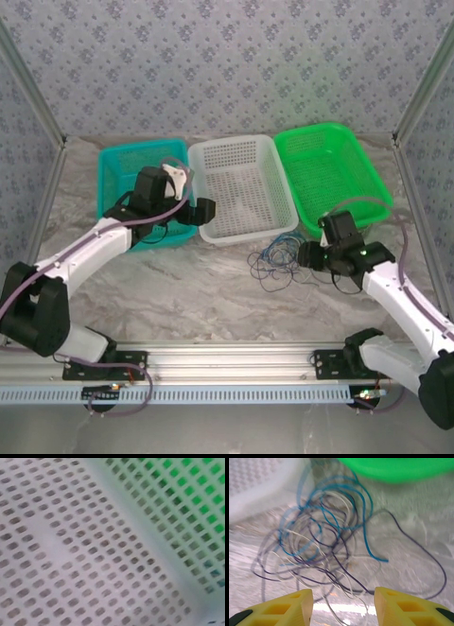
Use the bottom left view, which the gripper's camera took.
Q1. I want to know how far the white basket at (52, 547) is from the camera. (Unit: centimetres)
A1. about 28.9 cm

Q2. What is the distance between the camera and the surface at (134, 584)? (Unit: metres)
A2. about 0.312 m

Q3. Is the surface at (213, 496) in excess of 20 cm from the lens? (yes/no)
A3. yes

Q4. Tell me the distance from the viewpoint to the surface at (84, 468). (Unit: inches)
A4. about 13.7 in

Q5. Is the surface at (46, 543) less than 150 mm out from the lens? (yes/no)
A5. no

